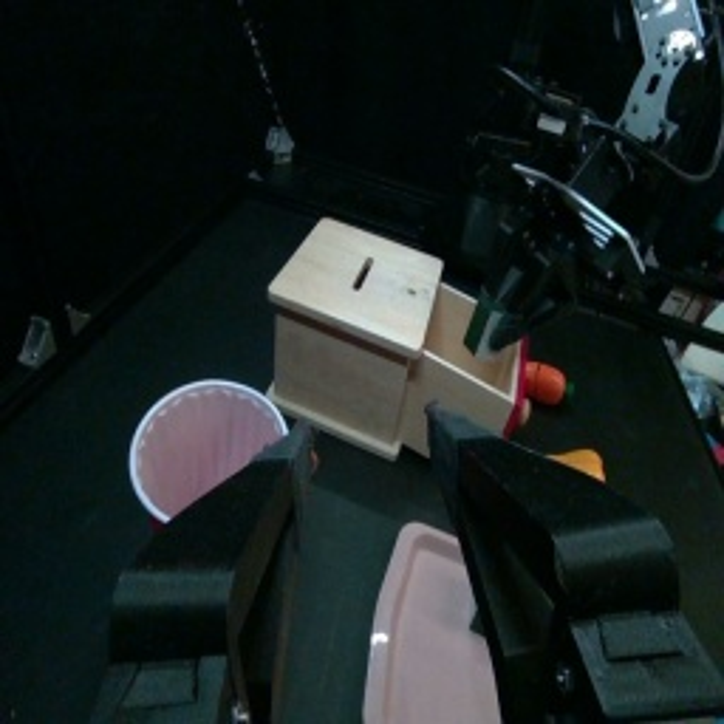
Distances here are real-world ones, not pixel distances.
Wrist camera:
> How far is the spot at (632,459) from the spot at (547,278)? A rough figure will do.
Roughly 288 millimetres.
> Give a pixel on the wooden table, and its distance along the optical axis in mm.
Not in view.
> Where in the image do you see the pink cup, and how far from the camera (in mm)?
(205,448), 322 millimetres
